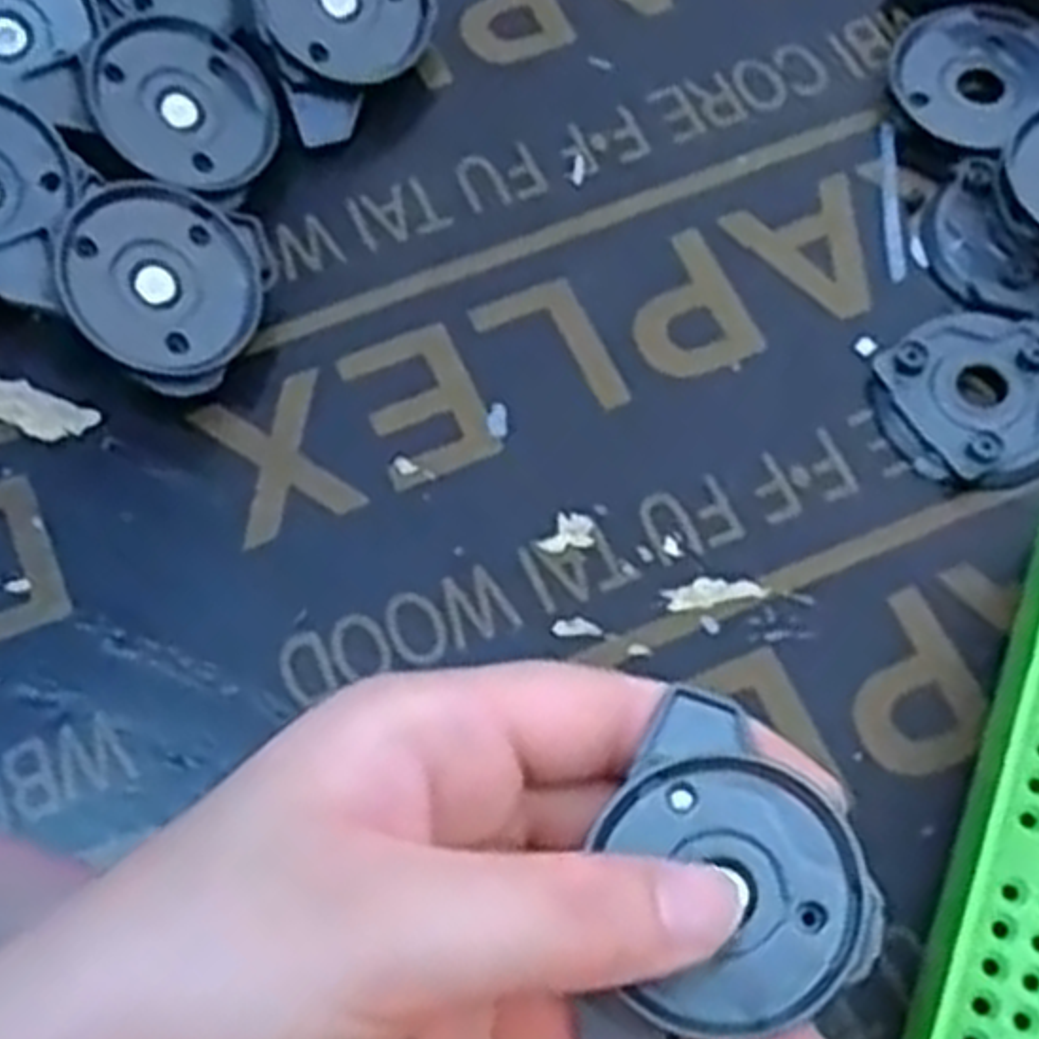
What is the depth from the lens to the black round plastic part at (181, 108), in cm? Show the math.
Edge pixels: (87, 107), (278, 108)
Real size parallel to the image plane ≈ 4.3 cm
Size in pixels = √((278 - 87)² + (108 - 107)²) = 191 px
Focal length ≈ 1490 px
Distance = focal length × real size / size in pixels = 1490 × 4.3 / 191 = 33.5 cm
